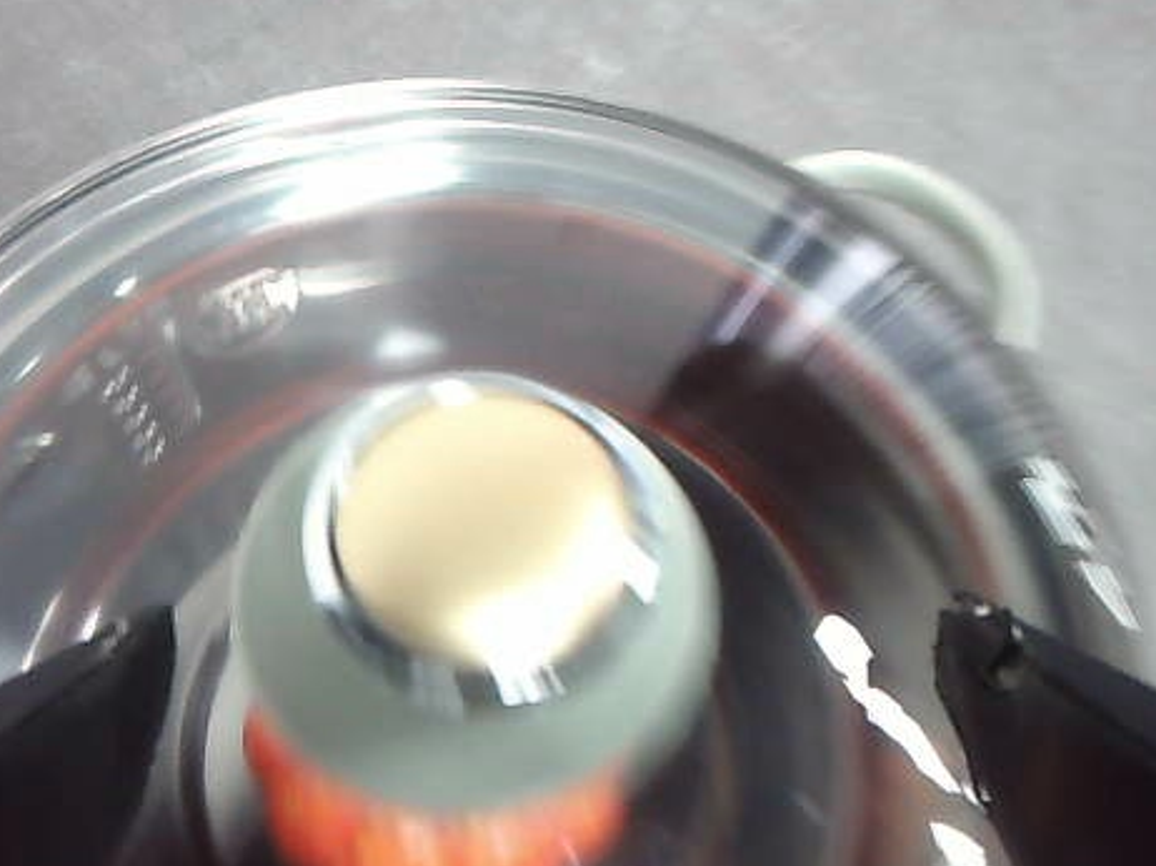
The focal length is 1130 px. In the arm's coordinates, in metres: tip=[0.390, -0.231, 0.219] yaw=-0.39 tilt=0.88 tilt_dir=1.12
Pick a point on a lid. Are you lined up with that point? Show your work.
Lid: pixel (201, 344)
Going straight down, the gripper lands at: (550, 692)
Gap right in the picture ≈ -0.074 m
Gap up in the picture ≈ 0.096 m
Picture right, in the arm's axes = (cos(yaw), sin(yaw)) = (cos(-0.39), sin(-0.39)) = (0.925, -0.380)
Picture up, in the arm's axes = (-sin(yaw), cos(yaw)) = (0.380, 0.925)
Move = gap right * picture right + gap up * picture up = -0.074 * (0.925, -0.380) + 0.096 * (0.380, 0.925) = (-0.032, 0.117) m
New position = tip + move = (0.390, -0.231) + (-0.032, 0.117) = (0.358, -0.114) m
Distance to move = sqrt((-0.032)^2 + 0.117^2) = 0.121 m
Lined up (within 0.02 m)? 0.121 >= 0.02, so no
